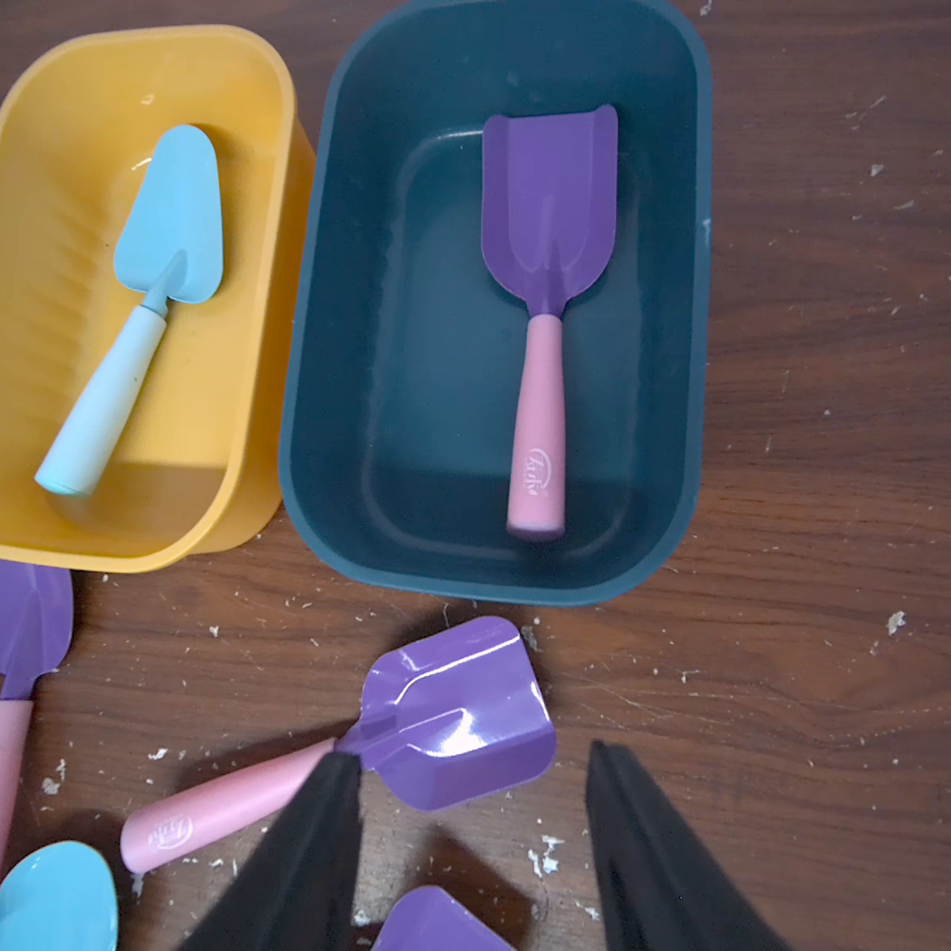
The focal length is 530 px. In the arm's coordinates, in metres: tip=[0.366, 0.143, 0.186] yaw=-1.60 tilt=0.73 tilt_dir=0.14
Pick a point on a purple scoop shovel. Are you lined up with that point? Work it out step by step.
Purple scoop shovel: pixel (454, 716)
Where the gripper would land if it went straight down: (502, 689)
Gap right in the picture ~ -0.022 m
Gap up in the picture ~ -0.012 m
Picture right, in the arm's axes = (cos(yaw), sin(yaw)) = (cos(-1.60), sin(-1.60)) = (-0.029, -1.000)
Picture up, in the arm's axes = (-sin(yaw), cos(yaw)) = (1.000, -0.029)
Move = gap right * picture right + gap up * picture up = -0.022 * (-0.029, -1.000) + (-0.012) * (1.000, -0.029) = (-0.011, 0.022) m
Target = tip + move = (0.366, 0.143) + (-0.011, 0.022) = (0.355, 0.165) m
Distance to move = sqrt((-0.011)**2 + 0.022**2) = 0.025 m
Lined up (within 0.02 m)? 0.025 >= 0.02, so no
